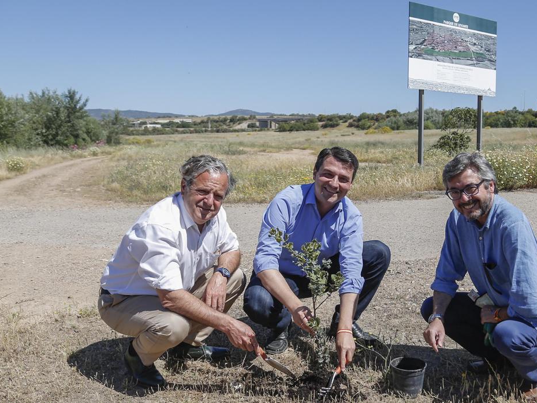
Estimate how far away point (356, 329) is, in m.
4.023
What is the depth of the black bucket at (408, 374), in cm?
331.4
